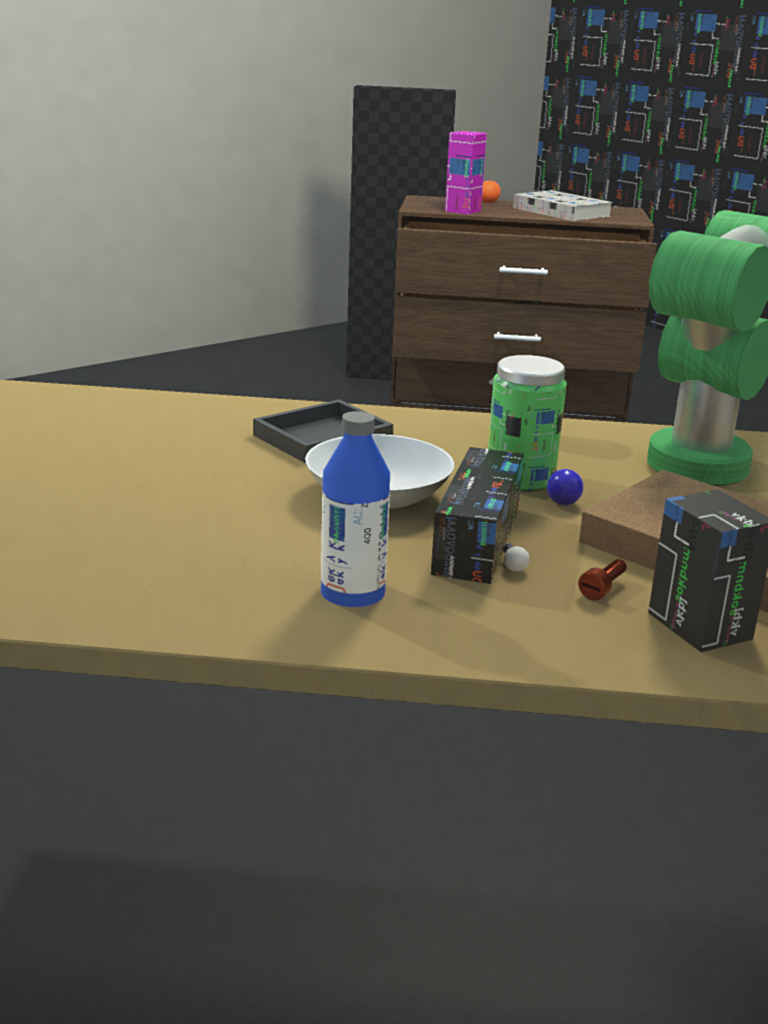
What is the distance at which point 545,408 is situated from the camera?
1.310m

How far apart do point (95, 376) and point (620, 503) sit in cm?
327.6

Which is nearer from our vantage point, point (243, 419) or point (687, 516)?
point (687, 516)

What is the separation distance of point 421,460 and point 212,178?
3.330 meters

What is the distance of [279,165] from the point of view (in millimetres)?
4547

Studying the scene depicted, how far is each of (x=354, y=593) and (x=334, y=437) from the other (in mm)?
398

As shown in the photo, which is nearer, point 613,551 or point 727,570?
point 727,570

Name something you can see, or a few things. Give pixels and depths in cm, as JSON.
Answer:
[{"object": "bolt", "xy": [600, 580], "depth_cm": 109.9}, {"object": "jar", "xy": [529, 415], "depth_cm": 131.0}]

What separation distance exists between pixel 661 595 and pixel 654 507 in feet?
0.621

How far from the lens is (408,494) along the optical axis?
49.06 inches

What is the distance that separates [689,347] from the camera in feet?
4.462

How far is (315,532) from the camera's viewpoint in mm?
1231

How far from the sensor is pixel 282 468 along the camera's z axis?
4.575ft

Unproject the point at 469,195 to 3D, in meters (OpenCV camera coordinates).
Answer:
(0.215, -0.796, 2.816)

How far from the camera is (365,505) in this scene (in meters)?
1.040

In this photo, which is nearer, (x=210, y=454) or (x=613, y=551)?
(x=613, y=551)

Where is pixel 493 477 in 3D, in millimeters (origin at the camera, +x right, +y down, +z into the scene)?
(118, -37, 1209)

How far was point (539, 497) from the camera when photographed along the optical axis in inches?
52.90
